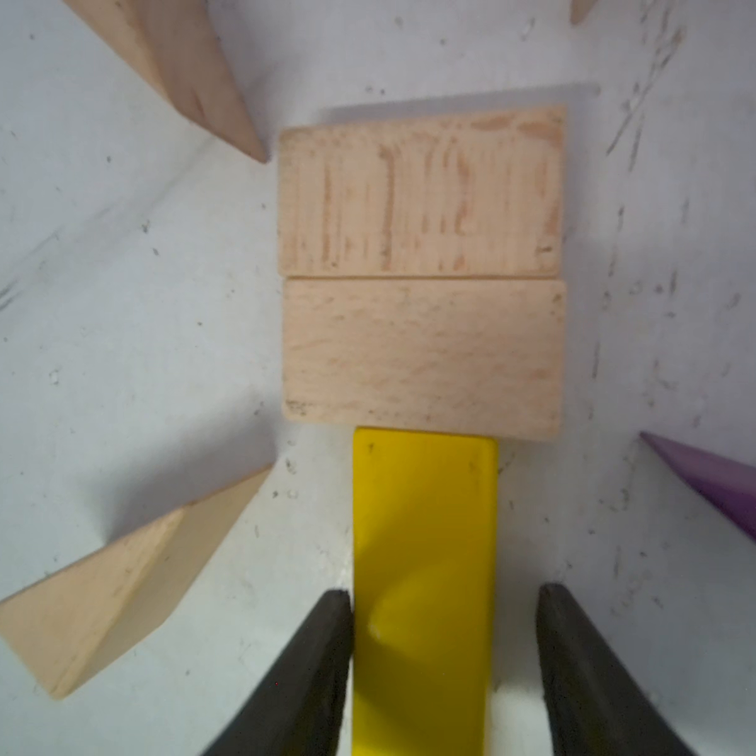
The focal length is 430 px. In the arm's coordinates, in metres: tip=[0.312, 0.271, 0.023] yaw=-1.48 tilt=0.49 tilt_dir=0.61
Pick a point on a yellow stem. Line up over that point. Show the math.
Yellow stem: pixel (424, 525)
Where the gripper would land: (442, 613)
Error right in the image ≈ -0.003 m
Error up in the image ≈ 0.019 m
Image right, in the arm's axes = (cos(yaw), sin(yaw)) = (cos(-1.48), sin(-1.48)) = (0.091, -0.996)
Image up, in the arm's axes = (-sin(yaw), cos(yaw)) = (0.996, 0.091)
Move = error right × image right + error up × image up = -0.003 × (0.091, -0.996) + 0.019 × (0.996, 0.091) = (0.019, 0.005) m
New position = tip + move = (0.312, 0.271) + (0.019, 0.005) = (0.331, 0.276) m
Distance to move = √(0.019² + 0.005²) = 0.01965 m
Lined up to begin with (within 0.02 m)? 0.01965 < 0.02, so yes
